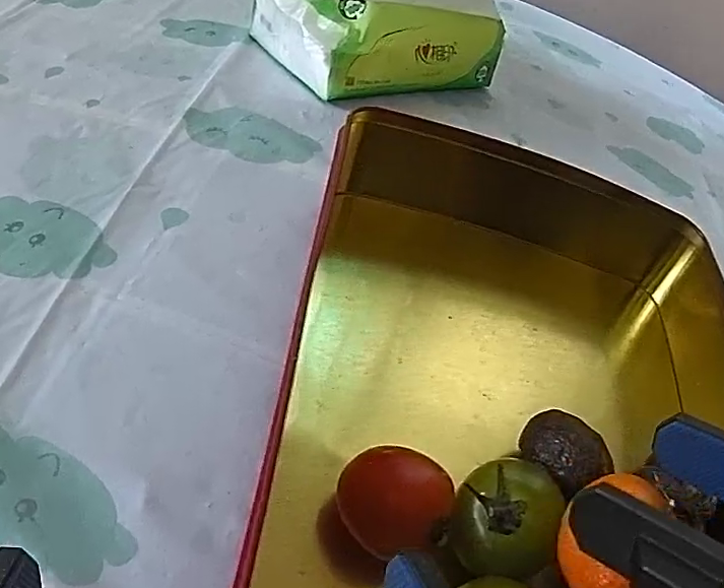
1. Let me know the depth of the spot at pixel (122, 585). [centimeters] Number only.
15.1
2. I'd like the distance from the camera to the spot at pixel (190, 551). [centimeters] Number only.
16.3
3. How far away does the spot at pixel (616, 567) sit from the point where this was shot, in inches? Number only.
5.1
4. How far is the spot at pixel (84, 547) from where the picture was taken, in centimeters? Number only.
15.5
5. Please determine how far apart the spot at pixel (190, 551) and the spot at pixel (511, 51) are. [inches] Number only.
17.8
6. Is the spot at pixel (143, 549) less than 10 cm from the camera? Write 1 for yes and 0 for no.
0
